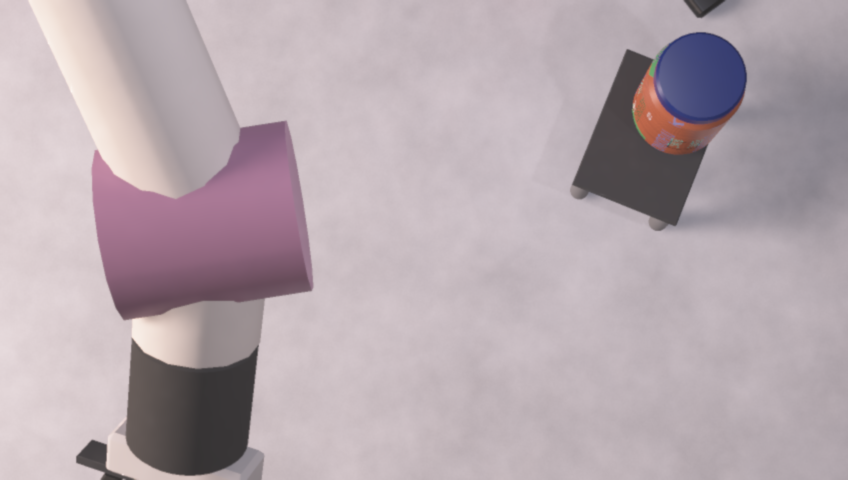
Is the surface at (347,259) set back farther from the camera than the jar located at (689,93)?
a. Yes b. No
a
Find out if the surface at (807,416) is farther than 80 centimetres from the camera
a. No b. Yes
b
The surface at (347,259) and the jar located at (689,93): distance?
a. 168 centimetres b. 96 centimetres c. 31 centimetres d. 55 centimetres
c
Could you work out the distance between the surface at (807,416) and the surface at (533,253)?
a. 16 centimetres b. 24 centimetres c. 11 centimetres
b
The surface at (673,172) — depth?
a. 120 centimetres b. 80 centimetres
a
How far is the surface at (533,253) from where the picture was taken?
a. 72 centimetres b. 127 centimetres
b
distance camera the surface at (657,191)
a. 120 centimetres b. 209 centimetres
a
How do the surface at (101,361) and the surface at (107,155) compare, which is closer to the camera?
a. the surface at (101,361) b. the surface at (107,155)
b
